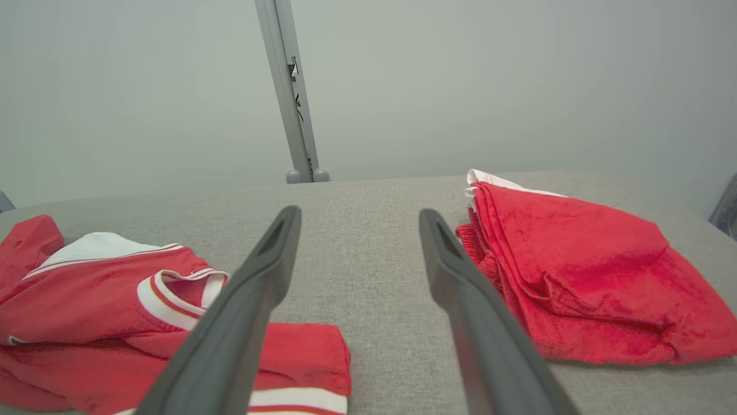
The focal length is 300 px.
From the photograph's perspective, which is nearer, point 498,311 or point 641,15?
point 498,311

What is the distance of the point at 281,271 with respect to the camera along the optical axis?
0.275ft

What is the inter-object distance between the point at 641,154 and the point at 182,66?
1.029 meters

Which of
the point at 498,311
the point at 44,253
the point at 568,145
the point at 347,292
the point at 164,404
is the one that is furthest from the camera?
the point at 568,145

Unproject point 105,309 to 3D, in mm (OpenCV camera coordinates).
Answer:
(-172, 67, 189)

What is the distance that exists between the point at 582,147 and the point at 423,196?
1.679 feet

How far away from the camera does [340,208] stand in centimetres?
36.7

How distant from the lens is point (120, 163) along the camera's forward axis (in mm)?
763

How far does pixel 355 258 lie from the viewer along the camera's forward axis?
0.286m

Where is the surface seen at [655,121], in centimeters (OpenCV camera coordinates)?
(60.6, -18.0, 61.5)

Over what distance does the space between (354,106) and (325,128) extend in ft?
0.279

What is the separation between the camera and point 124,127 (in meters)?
0.706

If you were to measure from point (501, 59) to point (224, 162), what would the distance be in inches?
26.24

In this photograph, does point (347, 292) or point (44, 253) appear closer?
point (347, 292)

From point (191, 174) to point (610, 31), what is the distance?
97.0 centimetres

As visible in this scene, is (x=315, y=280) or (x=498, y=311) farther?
(x=315, y=280)

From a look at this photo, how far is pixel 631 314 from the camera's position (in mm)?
190

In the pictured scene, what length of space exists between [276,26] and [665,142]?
2.818ft

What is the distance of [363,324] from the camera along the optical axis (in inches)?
8.95

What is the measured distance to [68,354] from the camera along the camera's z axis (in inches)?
7.43

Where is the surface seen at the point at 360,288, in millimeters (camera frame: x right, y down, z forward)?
(-7, 68, 256)

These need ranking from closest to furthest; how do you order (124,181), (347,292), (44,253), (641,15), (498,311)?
(498,311), (347,292), (44,253), (641,15), (124,181)

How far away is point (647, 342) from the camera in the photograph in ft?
0.612
